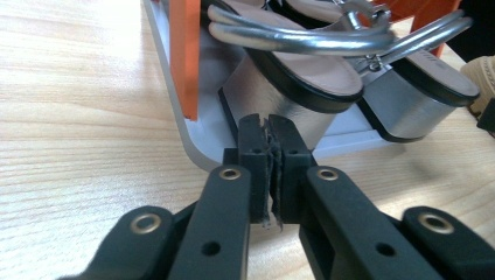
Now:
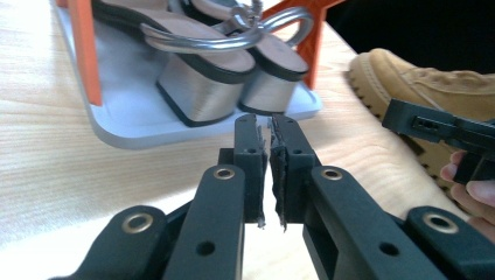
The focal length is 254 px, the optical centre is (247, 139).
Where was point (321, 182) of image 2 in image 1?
on the gripper
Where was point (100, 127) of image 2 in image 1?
[195, 147]
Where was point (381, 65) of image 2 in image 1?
out of view
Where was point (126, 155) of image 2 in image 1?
hidden
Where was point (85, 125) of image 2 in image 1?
[176, 142]
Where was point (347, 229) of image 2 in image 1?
on the gripper
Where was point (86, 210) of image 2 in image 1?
hidden
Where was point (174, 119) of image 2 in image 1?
hidden
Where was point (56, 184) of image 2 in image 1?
hidden
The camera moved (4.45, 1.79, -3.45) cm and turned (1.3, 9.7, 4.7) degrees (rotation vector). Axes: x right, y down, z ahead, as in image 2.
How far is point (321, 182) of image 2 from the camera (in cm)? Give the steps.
Match in image 1: it moves with the camera, so can't triangulate
Estimated depth ≈ 7.0 cm
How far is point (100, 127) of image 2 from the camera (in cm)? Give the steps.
Match in image 1: (195, 147)
Lens distortion: small
Without the rotation = (195, 147) rotated by (-1.3, -9.7, -4.7) degrees = (149, 160)
Shift in x = 149 - 100 = 49 px
Pixels from centre = 149 - 247 = -98 px
Depth = (focal length * move right - pixels from centre * move ahead) / shift = (254 * 4.45 - (-98) * (-3.45)) / 49 = (1130.3 - 338.1) / 49 = 792.2 / 49 = 16.2 cm
